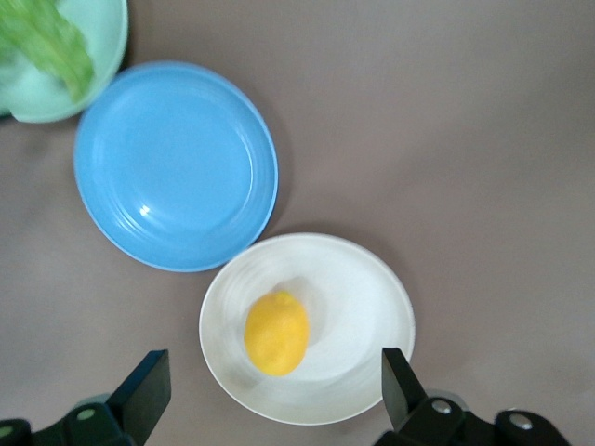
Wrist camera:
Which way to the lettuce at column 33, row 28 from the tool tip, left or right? Left
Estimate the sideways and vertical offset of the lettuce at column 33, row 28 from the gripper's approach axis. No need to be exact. 23 centimetres to the left, 22 centimetres up
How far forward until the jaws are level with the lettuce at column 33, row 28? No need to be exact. 20 centimetres
